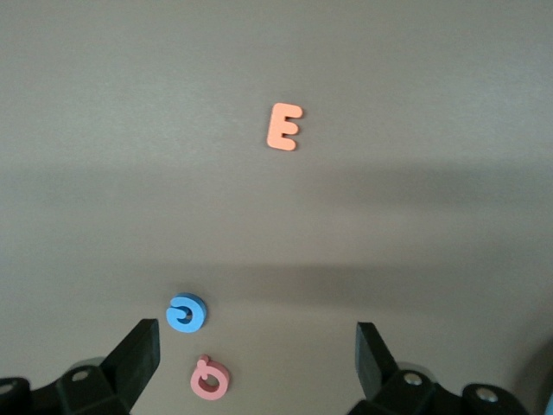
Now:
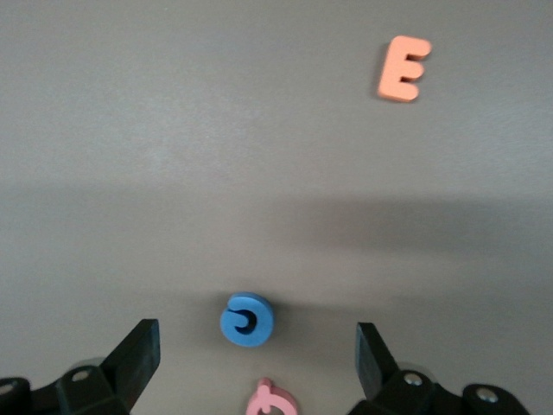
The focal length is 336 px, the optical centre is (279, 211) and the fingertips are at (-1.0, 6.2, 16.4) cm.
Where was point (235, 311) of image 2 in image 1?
[176, 307]
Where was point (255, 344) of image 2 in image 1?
[192, 330]
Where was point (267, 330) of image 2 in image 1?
[200, 320]
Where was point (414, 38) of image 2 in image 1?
[290, 104]
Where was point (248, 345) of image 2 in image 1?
[187, 331]
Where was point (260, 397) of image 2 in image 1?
[199, 368]
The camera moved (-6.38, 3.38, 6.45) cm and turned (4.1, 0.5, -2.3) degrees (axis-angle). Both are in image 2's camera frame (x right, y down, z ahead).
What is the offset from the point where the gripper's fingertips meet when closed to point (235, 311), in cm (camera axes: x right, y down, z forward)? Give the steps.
Match in image 1: (176, 307)
Lens distortion: small
With the camera's turn undone = (176, 307) rotated by (-4.1, -0.5, 2.3) degrees = (166, 329)
Parallax in x = 166 - 235 = -69 px
Pixels from centre = 166 - 279 = -113 px
Depth = (focal length · move right - pixels from centre · move ahead) / parallax = (336 · (-6.38) - (-113) · 6.45) / (-69) = (-2143.68 - (-728.85)) / (-69) = -1414.83 / (-69) = 20.5 cm
Right of the camera = (x - centre x) · depth / focal length = (235 - 279) · 20.5 / 336 = -2.7 cm
Down from the camera = (y - centre y) · depth / focal length = (311 - 211) · 20.5 / 336 = 6.1 cm
From the fingertips = (right, down, depth) - fingertips = (-2.7, 6.1, 20.5) - (-1.0, 6.2, 16.4) = (-1.7, -0.1, 4.1) cm
Between the fingers? no
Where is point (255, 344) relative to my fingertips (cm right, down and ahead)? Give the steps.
Match in image 1: (192, 330)
Lens distortion: small
With the camera's turn undone = (192, 330) rotated by (-4.1, -0.5, 2.3) degrees = (181, 354)
Parallax in x = 181 - 255 = -74 px
Pixels from centre = 181 - 279 = -98 px
Depth = (focal length · move right - pixels from centre · move ahead) / parallax = (336 · (-6.38) - (-98) · 6.45) / (-74) = (-2143.68 - (-632.1)) / (-74) = -1511.58 / (-74) = 20.4 cm
Right of the camera = (x - centre x) · depth / focal length = (255 - 279) · 20.4 / 336 = -1.5 cm
Down from the camera = (y - centre y) · depth / focal length = (344 - 211) · 20.4 / 336 = 8.1 cm
From the fingertips = (right, down, depth) - fingertips = (-1.5, 8.1, 20.4) - (-1.0, 6.2, 16.4) = (-0.5, 1.9, 4.0) cm
Between the fingers? no
